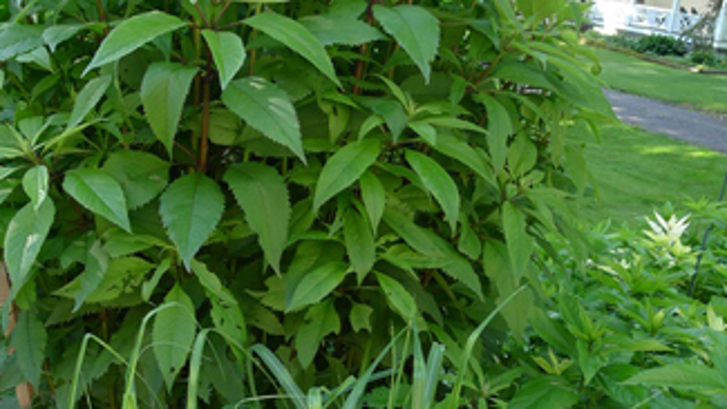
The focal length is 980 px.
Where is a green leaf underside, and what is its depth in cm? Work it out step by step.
Location: (262, 206)
Edge pixels: (247, 164), (278, 269)
Apparent span = sqrt((278 - 247)^2 + (269 - 164)^2) = 109 px
Actual span ≈ 16.3 cm
Distance = focal length * actual span / apparent span = 980 * 16.3 / 109 = 146.6 cm
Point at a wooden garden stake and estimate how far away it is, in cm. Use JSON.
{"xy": [1, 271], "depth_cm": 159.6}
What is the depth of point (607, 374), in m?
1.56
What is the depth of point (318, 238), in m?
1.52
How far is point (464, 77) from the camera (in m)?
1.65
